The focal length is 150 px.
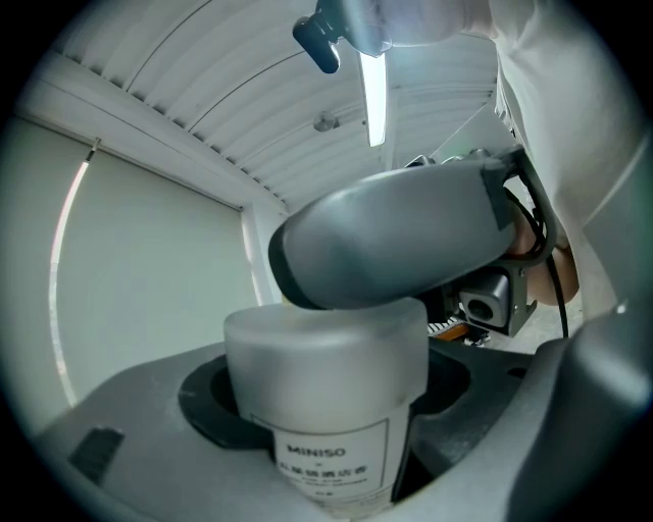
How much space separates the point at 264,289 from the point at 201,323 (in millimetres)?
799

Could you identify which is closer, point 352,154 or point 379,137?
point 379,137

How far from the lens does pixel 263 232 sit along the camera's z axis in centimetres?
201.3

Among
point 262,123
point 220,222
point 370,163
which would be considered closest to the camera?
point 262,123

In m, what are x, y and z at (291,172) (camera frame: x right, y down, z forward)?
(-0.564, -1.270, 2.064)

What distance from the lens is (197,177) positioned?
1256 millimetres

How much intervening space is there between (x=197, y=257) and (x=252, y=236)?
0.78 metres

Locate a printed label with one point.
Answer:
(330, 463)

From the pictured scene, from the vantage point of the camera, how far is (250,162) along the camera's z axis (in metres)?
1.64

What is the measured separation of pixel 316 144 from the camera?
174.0 centimetres

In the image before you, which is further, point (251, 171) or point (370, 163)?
point (370, 163)

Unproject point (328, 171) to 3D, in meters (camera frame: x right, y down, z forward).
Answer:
(-0.025, -1.400, 2.281)

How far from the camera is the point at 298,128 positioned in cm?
144.3

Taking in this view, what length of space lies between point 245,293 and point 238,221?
3.384 ft

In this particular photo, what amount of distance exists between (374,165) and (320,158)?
1.09 metres

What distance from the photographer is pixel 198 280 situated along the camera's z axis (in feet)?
3.77

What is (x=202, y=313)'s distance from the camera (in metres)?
1.07

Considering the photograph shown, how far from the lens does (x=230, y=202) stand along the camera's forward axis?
184.4 cm
